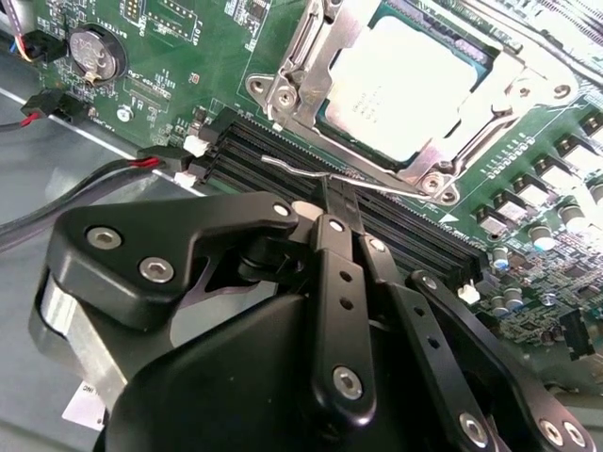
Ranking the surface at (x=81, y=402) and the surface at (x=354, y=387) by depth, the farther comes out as the surface at (x=81, y=402).
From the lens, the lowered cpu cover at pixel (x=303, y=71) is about 136mm away.
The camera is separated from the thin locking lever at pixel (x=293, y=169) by 169mm.
